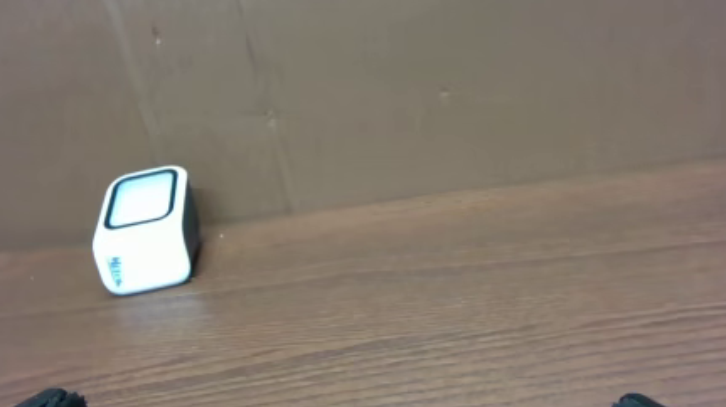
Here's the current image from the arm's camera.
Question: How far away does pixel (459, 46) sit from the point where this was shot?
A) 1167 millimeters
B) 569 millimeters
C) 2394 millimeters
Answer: B

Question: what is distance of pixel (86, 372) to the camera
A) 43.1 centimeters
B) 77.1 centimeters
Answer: A

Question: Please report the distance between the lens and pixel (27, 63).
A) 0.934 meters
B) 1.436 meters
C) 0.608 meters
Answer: C

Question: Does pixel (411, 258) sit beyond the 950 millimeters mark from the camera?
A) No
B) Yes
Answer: A

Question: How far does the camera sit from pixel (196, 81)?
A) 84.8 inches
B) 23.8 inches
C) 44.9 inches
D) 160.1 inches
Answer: B

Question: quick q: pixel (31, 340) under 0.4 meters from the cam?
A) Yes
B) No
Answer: B

